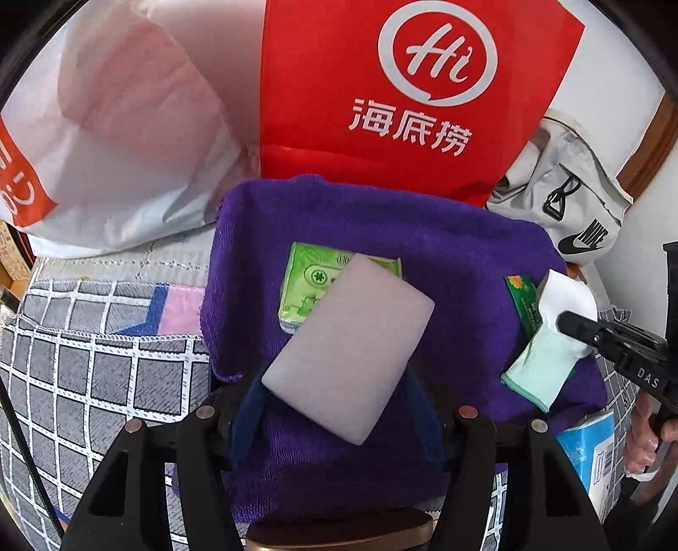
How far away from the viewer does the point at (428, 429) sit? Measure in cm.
approx. 7.8 cm
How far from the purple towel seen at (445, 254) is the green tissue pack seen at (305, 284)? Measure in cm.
approx. 13.7 cm
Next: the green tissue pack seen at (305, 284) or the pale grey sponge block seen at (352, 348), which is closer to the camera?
the pale grey sponge block
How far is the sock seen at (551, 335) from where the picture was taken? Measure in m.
approx. 0.160 m
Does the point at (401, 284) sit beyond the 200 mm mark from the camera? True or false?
false
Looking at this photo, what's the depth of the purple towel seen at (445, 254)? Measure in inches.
approx. 8.5 in
